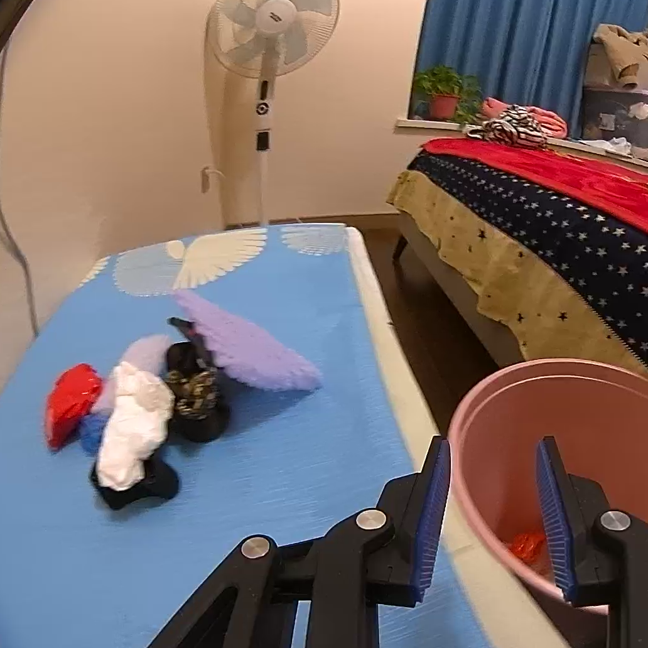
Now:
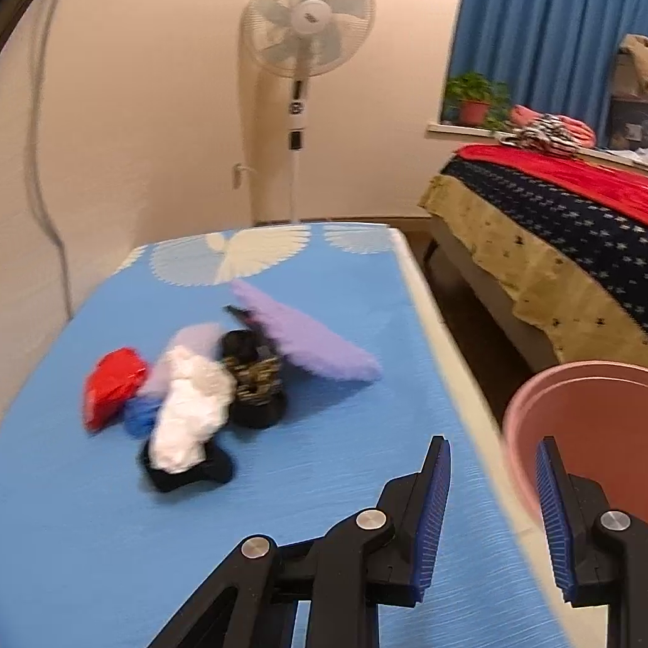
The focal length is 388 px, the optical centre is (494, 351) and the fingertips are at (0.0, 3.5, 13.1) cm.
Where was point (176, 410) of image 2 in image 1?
[119, 427]
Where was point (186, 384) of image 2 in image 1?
[129, 401]
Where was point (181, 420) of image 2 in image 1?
[123, 437]
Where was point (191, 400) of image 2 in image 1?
[134, 417]
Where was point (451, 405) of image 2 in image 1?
[391, 413]
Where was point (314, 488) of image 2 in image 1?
[254, 502]
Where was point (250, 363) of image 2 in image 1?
[190, 377]
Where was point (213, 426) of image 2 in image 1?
[154, 442]
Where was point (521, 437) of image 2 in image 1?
[467, 441]
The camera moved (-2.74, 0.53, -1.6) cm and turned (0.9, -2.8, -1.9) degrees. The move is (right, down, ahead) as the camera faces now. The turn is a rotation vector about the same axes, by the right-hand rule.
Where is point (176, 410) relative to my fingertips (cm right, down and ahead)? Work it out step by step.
In image 1: (119, 427)
Lens distortion: too large to triangulate
Estimated depth ≈ 16.9 cm
Right of the camera ≈ -18.7 cm
Down from the camera ≈ 3.5 cm
Offset = (right, down, depth) - fingertips = (-18.7, 3.5, 16.9) - (0.0, 3.5, 13.1) = (-18.7, 0.0, 3.8) cm
Between the fingers? no
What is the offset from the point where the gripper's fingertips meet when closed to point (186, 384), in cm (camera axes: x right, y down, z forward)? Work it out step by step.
In image 1: (129, 401)
Lens distortion: too large to triangulate
Estimated depth ≈ 18.6 cm
Right of the camera ≈ -19.4 cm
Down from the camera ≈ 2.1 cm
Offset = (right, down, depth) - fingertips = (-19.4, 2.1, 18.6) - (0.0, 3.5, 13.1) = (-19.4, -1.4, 5.5) cm
Between the fingers? no
